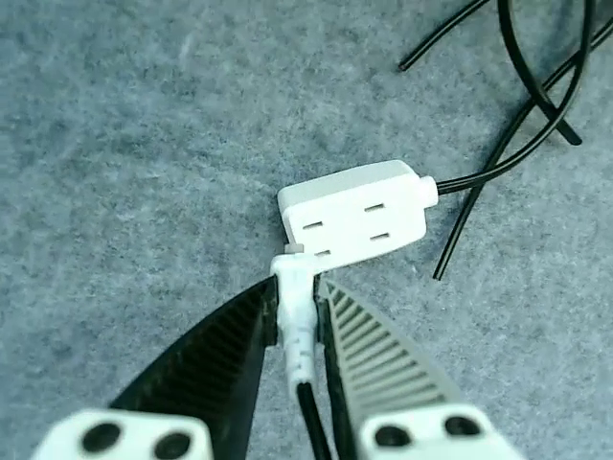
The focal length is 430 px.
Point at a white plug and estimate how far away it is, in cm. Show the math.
Pixel: (354, 215)
Endpoints: (287, 234), (437, 191)
Span in the image = sqrt((437 - 287)^2 + (234 - 191)^2) = 156 px
Actual span ≈ 5.8 cm
Depth = focal length * actual span / span in the image = 430 * 5.8 / 156 = 16.0 cm
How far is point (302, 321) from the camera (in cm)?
12.4
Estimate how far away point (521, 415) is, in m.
0.229
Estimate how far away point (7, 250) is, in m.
0.148
